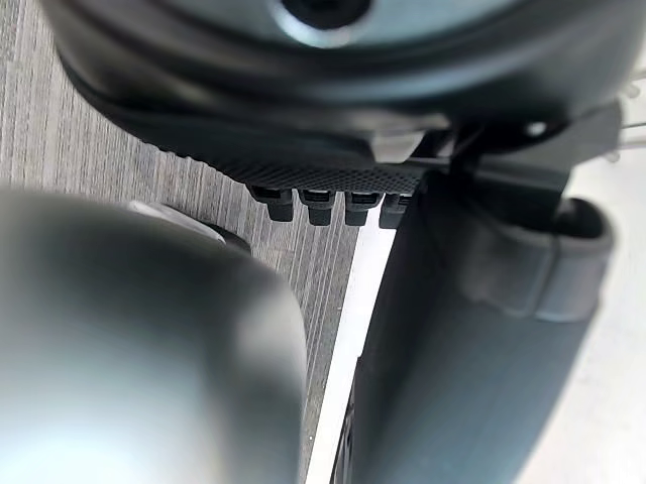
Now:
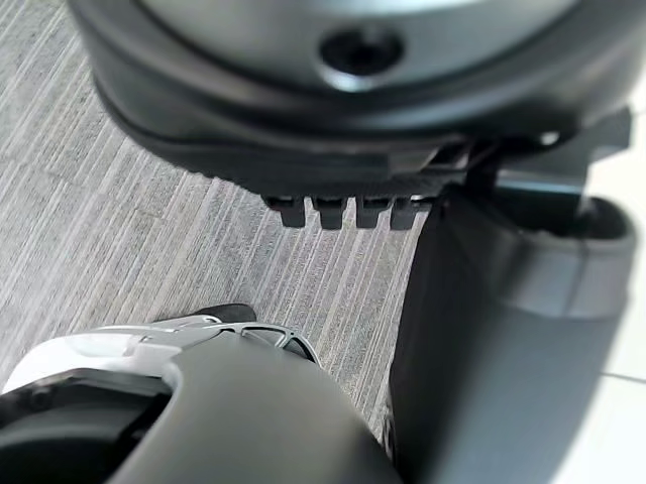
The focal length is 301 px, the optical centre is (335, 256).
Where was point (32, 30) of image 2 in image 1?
out of view
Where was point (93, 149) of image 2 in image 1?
out of view
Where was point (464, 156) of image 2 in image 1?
on the gripper
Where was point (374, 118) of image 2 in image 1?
moved
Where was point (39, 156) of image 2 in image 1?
out of view
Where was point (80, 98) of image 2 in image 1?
out of view
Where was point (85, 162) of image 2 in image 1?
out of view
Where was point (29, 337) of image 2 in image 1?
out of view
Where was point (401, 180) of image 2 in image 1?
on the gripper
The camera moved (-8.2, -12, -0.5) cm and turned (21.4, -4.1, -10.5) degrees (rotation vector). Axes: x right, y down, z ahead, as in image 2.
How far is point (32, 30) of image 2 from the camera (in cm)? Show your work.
In image 1: out of view, so can't triangulate
Depth: about 54.5 cm
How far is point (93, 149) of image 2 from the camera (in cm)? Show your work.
In image 1: out of view, so can't triangulate
Depth: about 56.4 cm
